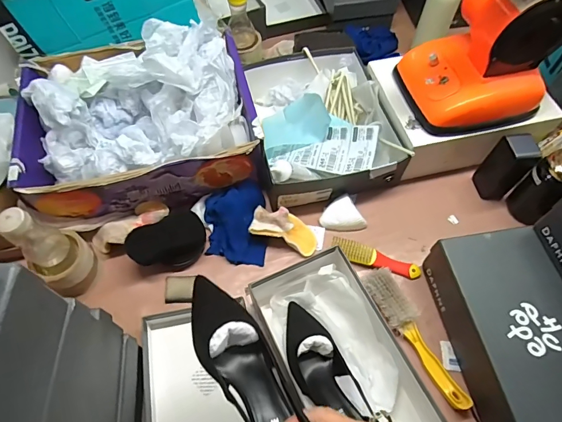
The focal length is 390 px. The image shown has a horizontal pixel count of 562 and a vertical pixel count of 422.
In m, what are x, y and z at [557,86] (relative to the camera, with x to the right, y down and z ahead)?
(0.569, -0.255, 0.822)

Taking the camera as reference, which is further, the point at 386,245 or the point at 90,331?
the point at 386,245

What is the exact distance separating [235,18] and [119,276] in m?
0.563

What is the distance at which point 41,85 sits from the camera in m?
0.647

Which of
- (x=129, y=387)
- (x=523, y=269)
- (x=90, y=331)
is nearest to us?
(x=90, y=331)

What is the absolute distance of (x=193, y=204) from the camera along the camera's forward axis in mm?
719

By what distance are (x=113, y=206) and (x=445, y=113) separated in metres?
0.598

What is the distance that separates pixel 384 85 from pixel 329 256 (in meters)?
0.354

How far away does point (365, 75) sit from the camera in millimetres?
799

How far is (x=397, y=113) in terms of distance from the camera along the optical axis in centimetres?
71.7

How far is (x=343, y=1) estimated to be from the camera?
904 mm

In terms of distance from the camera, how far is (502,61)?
64.7cm

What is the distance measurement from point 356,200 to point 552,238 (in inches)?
12.36

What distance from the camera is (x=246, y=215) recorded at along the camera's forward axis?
2.283 feet

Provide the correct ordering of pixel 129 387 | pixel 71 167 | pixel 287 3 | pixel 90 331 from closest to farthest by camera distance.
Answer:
pixel 90 331 < pixel 129 387 < pixel 71 167 < pixel 287 3

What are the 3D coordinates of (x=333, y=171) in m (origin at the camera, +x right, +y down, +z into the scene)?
(0.099, -0.075, 0.740)

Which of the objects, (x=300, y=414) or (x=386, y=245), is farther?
(x=386, y=245)

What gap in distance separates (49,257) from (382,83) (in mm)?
661

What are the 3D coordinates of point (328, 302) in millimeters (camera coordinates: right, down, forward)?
(76, 146, 627)

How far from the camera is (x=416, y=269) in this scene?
2.224ft

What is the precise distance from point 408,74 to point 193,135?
40.5 centimetres

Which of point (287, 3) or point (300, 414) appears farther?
point (287, 3)

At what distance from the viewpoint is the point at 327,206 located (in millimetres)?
729
